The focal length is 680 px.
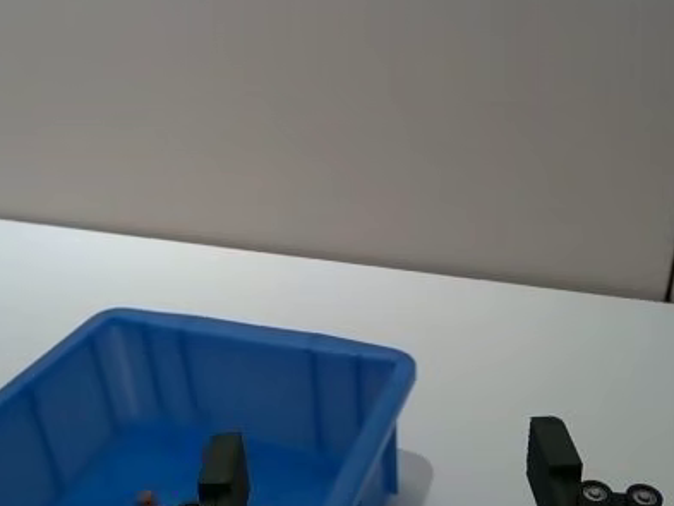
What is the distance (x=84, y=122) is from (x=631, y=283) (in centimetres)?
47.0

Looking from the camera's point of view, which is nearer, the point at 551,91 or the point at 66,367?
the point at 66,367

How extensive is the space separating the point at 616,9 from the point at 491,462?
0.946 feet

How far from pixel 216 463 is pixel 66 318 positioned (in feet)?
1.28

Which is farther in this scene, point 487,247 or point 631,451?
point 487,247

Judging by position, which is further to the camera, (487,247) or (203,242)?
(203,242)

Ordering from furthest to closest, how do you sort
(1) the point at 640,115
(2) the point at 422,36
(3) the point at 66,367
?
1. (2) the point at 422,36
2. (1) the point at 640,115
3. (3) the point at 66,367

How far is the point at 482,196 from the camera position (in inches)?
19.84

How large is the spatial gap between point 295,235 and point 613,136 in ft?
0.86

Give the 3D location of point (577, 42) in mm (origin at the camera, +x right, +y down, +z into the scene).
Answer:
(156, -137, 435)

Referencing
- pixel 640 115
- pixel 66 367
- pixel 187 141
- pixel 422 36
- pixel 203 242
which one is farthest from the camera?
pixel 203 242

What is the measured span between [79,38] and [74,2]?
0.03 m

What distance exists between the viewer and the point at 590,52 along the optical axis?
1.426ft

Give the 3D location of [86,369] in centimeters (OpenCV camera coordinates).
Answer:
(-12.9, 6.1, 35.4)

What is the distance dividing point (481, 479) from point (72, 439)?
0.21m

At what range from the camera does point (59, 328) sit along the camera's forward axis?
49.3 cm

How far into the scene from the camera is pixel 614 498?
13.9 centimetres

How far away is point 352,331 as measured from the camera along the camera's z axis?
0.47m

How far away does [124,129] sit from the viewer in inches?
23.11

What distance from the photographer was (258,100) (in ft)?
1.75

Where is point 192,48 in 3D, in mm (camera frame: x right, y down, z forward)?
(-111, -158, 532)

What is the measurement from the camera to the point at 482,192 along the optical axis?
1.649ft

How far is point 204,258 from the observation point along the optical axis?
57.8cm
